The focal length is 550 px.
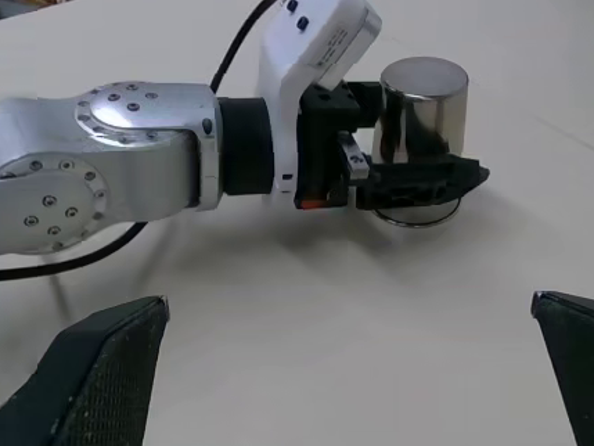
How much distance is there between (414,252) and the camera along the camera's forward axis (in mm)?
303

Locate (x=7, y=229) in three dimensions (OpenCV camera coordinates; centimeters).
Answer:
(-12.0, 0.3, 22.6)

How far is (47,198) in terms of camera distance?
0.746 ft

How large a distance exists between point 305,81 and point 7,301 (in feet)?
0.658

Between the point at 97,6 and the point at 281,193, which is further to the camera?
the point at 97,6

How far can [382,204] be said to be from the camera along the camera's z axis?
0.914ft

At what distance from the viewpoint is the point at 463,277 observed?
0.287 metres

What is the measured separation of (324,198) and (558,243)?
0.135 meters

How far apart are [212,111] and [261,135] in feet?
0.083

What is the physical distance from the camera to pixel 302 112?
0.854 ft

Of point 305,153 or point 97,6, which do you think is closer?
point 305,153

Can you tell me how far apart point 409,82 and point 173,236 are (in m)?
0.157

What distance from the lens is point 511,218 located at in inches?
12.59

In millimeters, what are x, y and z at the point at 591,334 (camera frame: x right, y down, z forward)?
(46, 17, 83)

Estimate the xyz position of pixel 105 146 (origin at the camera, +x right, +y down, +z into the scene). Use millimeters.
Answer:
(-80, -32, 230)

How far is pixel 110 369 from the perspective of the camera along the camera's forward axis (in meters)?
0.073

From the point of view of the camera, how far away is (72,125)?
9.16 inches

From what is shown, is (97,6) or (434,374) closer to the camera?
(434,374)

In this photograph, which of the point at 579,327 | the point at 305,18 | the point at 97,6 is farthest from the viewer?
the point at 97,6

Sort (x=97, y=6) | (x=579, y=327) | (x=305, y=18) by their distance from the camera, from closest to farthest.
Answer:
(x=579, y=327), (x=305, y=18), (x=97, y=6)

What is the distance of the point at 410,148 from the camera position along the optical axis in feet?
0.944

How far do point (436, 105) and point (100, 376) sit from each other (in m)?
0.236

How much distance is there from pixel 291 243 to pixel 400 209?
0.212 feet
